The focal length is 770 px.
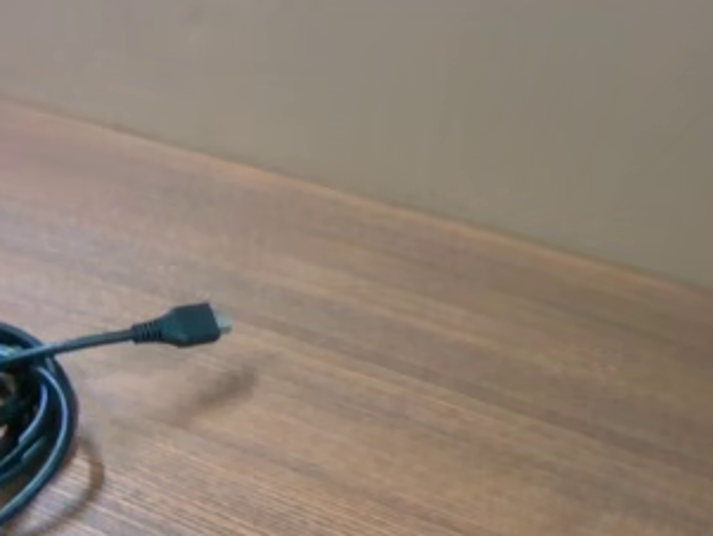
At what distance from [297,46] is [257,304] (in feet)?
0.857

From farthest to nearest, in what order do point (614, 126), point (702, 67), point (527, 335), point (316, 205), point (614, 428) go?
point (316, 205) → point (614, 126) → point (702, 67) → point (527, 335) → point (614, 428)

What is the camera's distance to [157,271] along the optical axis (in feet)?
1.728

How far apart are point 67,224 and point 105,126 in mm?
218

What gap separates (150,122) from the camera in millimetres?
752

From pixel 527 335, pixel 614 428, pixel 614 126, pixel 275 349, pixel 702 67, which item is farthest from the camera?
pixel 614 126

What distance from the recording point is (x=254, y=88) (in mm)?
690

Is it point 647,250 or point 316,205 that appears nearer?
point 647,250

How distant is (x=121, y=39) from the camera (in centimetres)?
73.0

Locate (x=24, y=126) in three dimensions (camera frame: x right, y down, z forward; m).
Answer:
(-0.294, -0.126, 0.751)

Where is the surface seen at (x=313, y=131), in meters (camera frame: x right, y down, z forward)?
(-0.033, -0.116, 0.682)

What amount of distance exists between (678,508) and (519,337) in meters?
0.160

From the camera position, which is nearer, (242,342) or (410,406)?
(410,406)

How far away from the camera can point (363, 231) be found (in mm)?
612

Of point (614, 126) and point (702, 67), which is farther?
point (614, 126)

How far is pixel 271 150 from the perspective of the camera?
70.6cm

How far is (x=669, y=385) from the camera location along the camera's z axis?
44.9cm

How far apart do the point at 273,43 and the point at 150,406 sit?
1.216ft

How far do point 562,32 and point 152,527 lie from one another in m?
0.433

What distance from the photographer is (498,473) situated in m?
0.368

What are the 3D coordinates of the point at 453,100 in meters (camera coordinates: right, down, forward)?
(0.079, -0.132, 0.615)

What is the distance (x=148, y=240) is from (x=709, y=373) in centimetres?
39.1

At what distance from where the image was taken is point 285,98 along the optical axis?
2.232 feet
